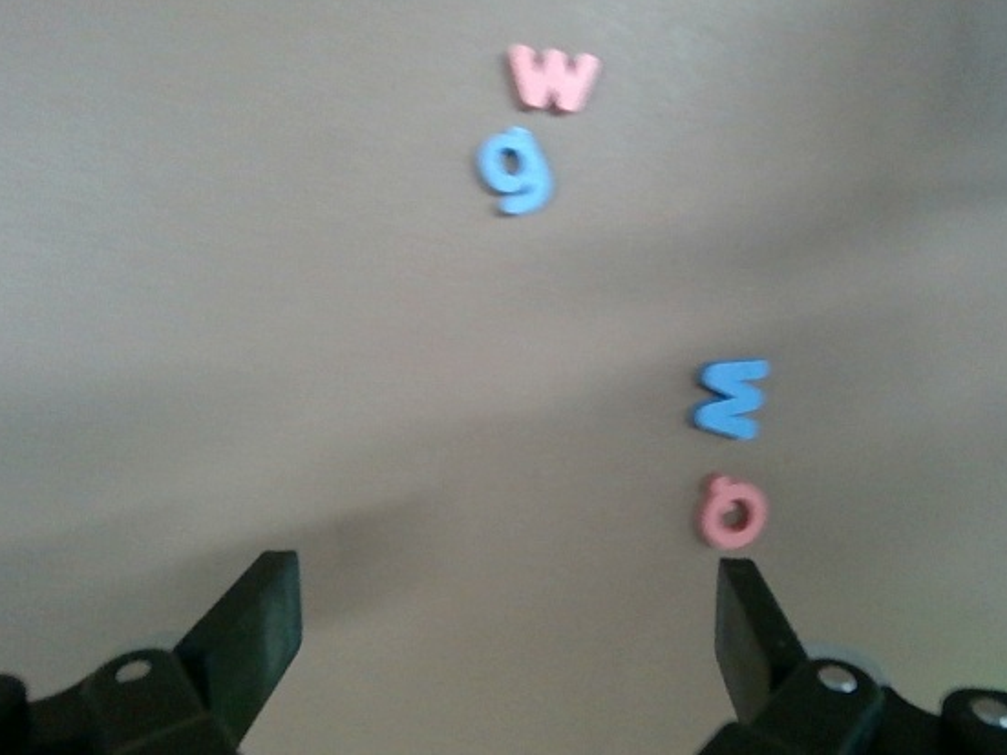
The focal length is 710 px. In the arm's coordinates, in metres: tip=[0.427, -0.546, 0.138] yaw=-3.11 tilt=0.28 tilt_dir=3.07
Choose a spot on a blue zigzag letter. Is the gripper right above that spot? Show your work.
Blue zigzag letter: pixel (720, 415)
Going straight down, the gripper lands at: (435, 433)
Offset right in the image ~ 0.132 m
Offset up in the image ~ -0.002 m
Image right, in the arm's axes = (cos(yaw), sin(yaw)) = (cos(-3.11), sin(-3.11)) = (-1.000, -0.032)
Image up, in the arm's axes = (-sin(yaw), cos(yaw)) = (0.032, -1.000)
Move = offset right * image right + offset up * image up = 0.132 * (-1.000, -0.032) + (-0.002) * (0.032, -1.000) = (-0.132, -0.002) m
Goal = tip + move = (0.427, -0.546) + (-0.132, -0.002) = (0.295, -0.548) m
Length of the move = sqrt((-0.132)**2 + (-0.002)**2) = 0.132 m
Lined up (within 0.02 m)? 0.132 >= 0.02, so no
